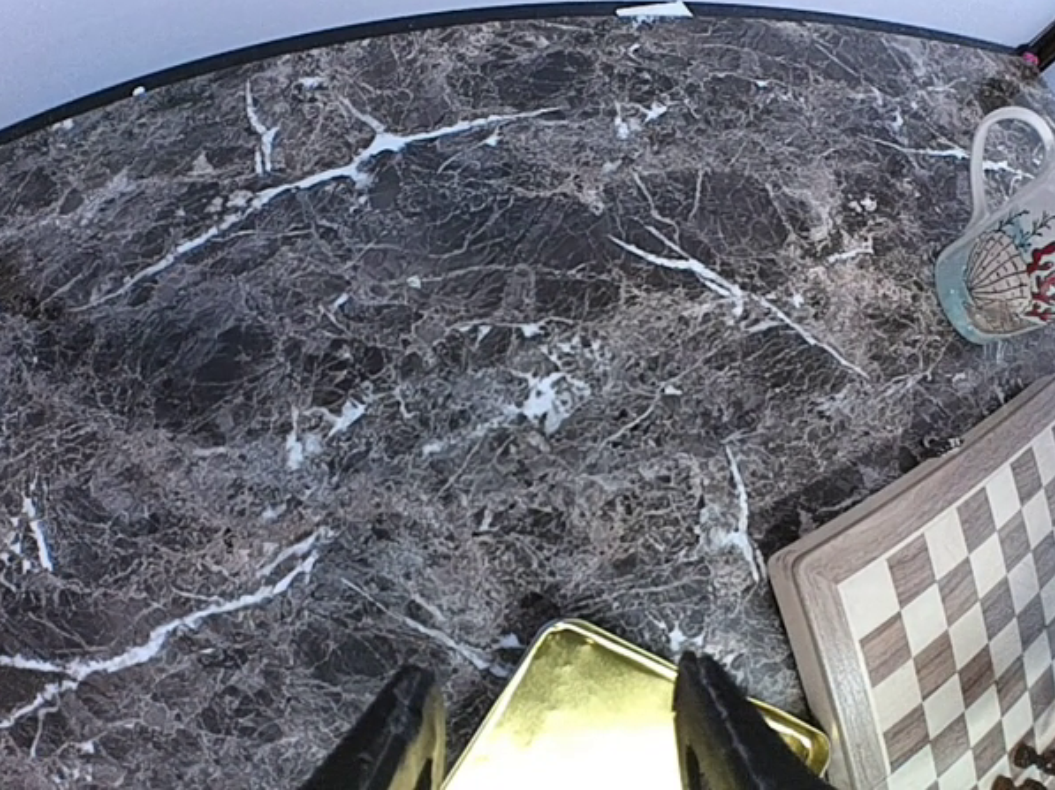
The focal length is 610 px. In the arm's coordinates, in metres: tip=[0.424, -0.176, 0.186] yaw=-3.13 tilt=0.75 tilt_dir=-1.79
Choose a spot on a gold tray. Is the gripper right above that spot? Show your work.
Gold tray: at (582, 718)
Where the gripper would land: (477, 607)
Offset right in the image ≈ 0.046 m
Offset up in the image ≈ -0.054 m
Image right, in the arm's axes = (cos(yaw), sin(yaw)) = (cos(-3.13), sin(-3.13)) = (-1.000, -0.012)
Image up, in the arm's axes = (-sin(yaw), cos(yaw)) = (0.012, -1.000)
Move = offset right * image right + offset up * image up = 0.046 * (-1.000, -0.012) + (-0.054) * (0.012, -1.000) = (-0.047, 0.053) m
Goal = tip + move = (0.424, -0.176) + (-0.047, 0.053) = (0.377, -0.123) m
Distance to move = sqrt((-0.047)^2 + 0.053^2) = 0.071 m
Lined up (within 0.02 m)? 0.071 >= 0.02, so no
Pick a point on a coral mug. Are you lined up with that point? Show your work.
Coral mug: at (1032, 260)
Where the gripper would land: (477, 607)
Offset right in the image ≈ 0.298 m
Offset up in the image ≈ 0.159 m
Image right, in the arm's axes = (cos(yaw), sin(yaw)) = (cos(-3.13), sin(-3.13)) = (-1.000, -0.012)
Image up, in the arm's axes = (-sin(yaw), cos(yaw)) = (0.012, -1.000)
Move = offset right * image right + offset up * image up = 0.298 * (-1.000, -0.012) + 0.159 * (0.012, -1.000) = (-0.296, -0.163) m
Goal = tip + move = (0.424, -0.176) + (-0.296, -0.163) = (0.128, -0.339) m
Distance to move = sqrt((-0.296)^2 + (-0.163)^2) = 0.338 m
Lined up (within 0.02 m)? 0.338 >= 0.02, so no
